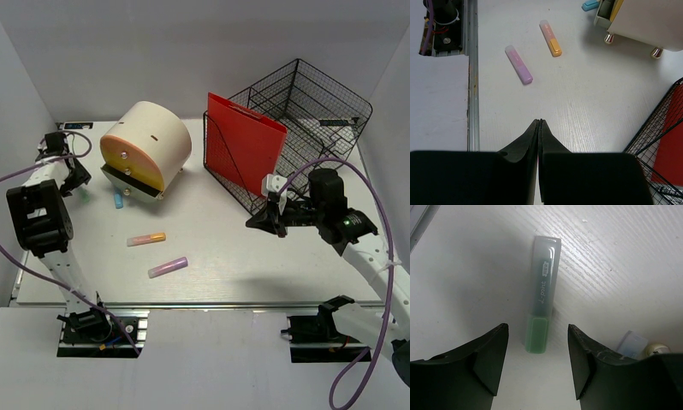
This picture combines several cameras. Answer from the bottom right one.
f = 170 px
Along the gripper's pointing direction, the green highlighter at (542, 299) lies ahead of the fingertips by 3 cm.
